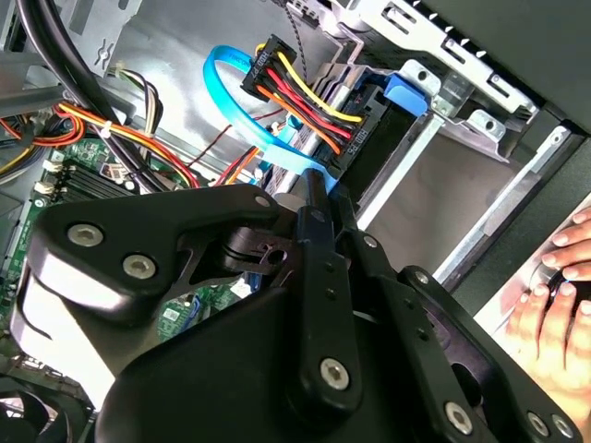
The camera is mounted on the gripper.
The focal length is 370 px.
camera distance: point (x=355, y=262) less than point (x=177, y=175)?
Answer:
yes
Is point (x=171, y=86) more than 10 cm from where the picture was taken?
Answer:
yes
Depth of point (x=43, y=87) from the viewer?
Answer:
25.7 cm
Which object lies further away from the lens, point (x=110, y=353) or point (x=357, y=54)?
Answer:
point (x=357, y=54)
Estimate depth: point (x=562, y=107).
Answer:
13.2 cm
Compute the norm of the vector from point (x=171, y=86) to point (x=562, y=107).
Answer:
25.5 cm
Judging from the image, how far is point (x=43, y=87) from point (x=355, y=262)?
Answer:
26.7 cm
